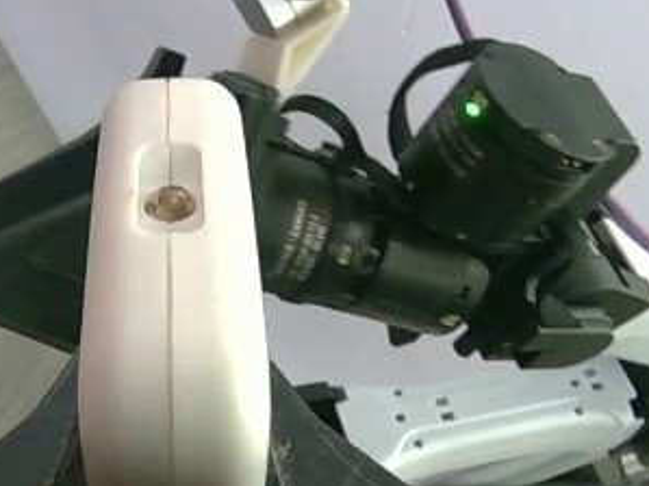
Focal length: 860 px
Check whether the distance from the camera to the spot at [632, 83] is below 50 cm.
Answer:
Nope
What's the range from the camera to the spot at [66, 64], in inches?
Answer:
29.6 in
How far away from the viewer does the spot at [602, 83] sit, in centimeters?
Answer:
76.7 cm
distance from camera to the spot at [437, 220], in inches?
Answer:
12.7 in
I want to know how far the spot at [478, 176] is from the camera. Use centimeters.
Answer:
30.4 cm
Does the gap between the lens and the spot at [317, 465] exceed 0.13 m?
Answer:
Nope
